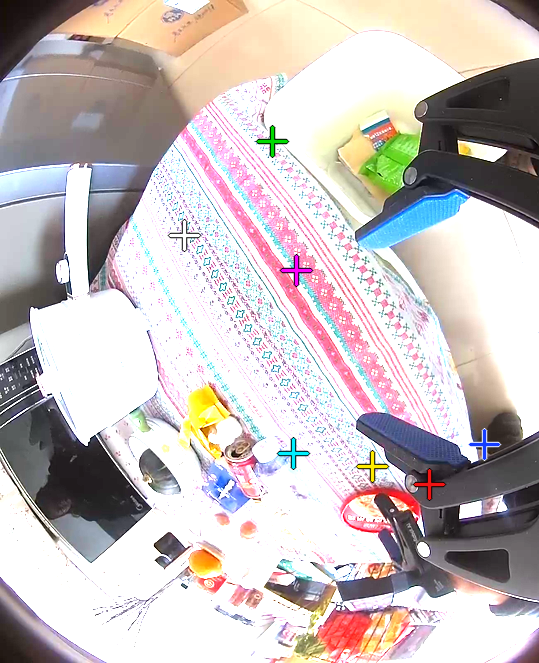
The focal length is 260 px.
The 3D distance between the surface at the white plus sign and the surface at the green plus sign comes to 0.150m.
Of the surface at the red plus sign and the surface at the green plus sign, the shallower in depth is the surface at the red plus sign.
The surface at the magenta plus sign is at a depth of 0.229m.
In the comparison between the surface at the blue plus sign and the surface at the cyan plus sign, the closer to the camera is the surface at the cyan plus sign.
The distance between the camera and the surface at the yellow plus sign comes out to 0.267m.
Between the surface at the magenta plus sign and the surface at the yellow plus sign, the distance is 0.242m.
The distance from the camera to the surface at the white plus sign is 0.274m.
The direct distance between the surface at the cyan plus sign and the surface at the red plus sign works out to 0.278m.
